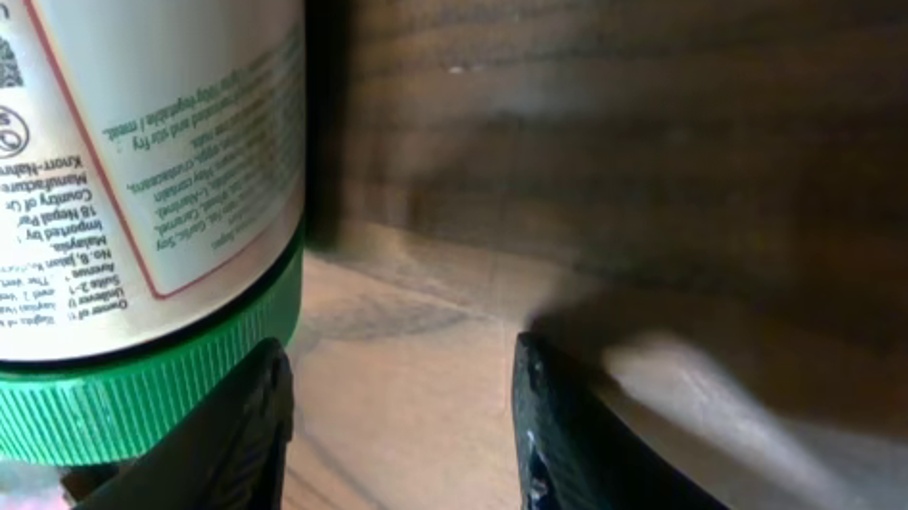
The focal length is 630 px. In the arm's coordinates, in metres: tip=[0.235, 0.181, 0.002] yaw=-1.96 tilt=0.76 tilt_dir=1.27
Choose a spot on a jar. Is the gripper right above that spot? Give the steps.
Jar: at (43, 64)
Where the gripper would land: (456, 336)
Offset right in the image ~ -0.022 m
Offset up in the image ~ 0.054 m
Image right, in the arm's axes = (cos(yaw), sin(yaw)) = (cos(-1.96), sin(-1.96)) = (-0.379, -0.925)
Image up, in the arm's axes = (-sin(yaw), cos(yaw)) = (0.925, -0.379)
Move = offset right * image right + offset up * image up = -0.022 * (-0.379, -0.925) + 0.054 * (0.925, -0.379) = (0.058, 0.000) m
Target = tip + move = (0.235, 0.181) + (0.058, 0.000) = (0.293, 0.181) m
Length of the move = sqrt(0.058**2 + 0.000**2) = 0.058 m
Lined up (within 0.02 m)? 0.058 >= 0.02, so no
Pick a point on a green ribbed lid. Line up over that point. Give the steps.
Green ribbed lid: at (85, 415)
Where the gripper would land: (456, 336)
Offset right in the image ~ -0.026 m
Offset up in the image ~ 0.002 m
Image right, in the arm's axes = (cos(yaw), sin(yaw)) = (cos(-1.96), sin(-1.96)) = (-0.379, -0.925)
Image up, in the arm's axes = (-sin(yaw), cos(yaw)) = (0.925, -0.379)
Move = offset right * image right + offset up * image up = -0.026 * (-0.379, -0.925) + 0.002 * (0.925, -0.379) = (0.012, 0.023) m
Target = tip + move = (0.235, 0.181) + (0.012, 0.023) = (0.247, 0.204) m
Length of the move = sqrt(0.012**2 + 0.023**2) = 0.026 m
Lined up already (within 0.02 m)? 0.026 >= 0.02, so no
